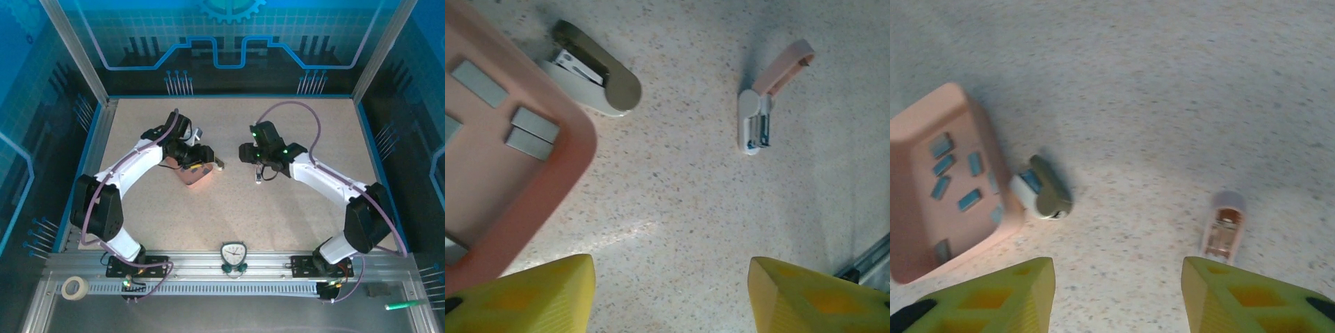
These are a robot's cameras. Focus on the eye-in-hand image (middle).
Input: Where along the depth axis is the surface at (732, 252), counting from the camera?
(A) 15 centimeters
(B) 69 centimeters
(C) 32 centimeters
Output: (C)
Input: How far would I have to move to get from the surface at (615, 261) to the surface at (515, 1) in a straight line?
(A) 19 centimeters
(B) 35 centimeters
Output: (A)
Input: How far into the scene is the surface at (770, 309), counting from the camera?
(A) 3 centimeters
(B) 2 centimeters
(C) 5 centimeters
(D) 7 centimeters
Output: (D)
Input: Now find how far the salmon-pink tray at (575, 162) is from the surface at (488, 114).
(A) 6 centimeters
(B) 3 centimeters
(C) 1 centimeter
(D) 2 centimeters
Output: (A)
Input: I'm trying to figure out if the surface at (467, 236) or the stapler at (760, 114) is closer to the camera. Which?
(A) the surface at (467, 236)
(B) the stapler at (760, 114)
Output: (A)
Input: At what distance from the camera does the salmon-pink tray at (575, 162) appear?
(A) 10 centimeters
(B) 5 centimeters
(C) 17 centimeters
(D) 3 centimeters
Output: (C)
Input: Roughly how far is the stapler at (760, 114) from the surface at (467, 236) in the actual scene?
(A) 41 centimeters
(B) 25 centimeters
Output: (B)
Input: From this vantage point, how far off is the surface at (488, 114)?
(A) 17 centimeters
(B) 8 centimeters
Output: (A)
